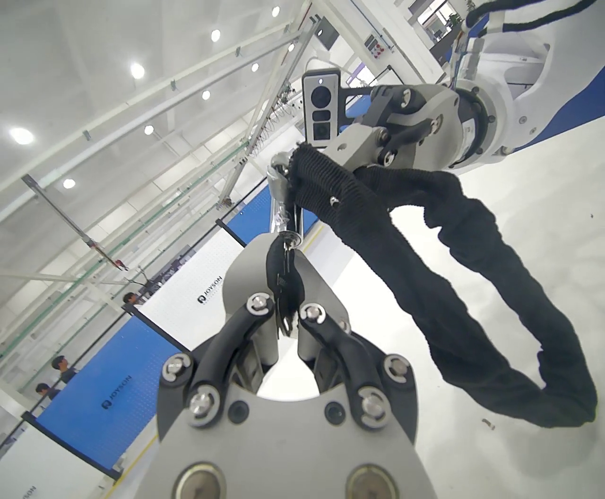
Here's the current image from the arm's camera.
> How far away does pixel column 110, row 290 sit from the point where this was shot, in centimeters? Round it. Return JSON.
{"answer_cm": 489}
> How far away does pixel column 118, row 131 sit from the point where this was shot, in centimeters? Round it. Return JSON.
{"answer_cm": 343}
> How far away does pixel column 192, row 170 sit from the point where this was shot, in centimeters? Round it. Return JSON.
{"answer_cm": 591}
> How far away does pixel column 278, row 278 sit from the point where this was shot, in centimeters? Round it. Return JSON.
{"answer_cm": 12}
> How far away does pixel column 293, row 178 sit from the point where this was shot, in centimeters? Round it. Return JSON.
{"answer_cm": 12}
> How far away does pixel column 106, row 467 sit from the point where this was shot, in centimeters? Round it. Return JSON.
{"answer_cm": 215}
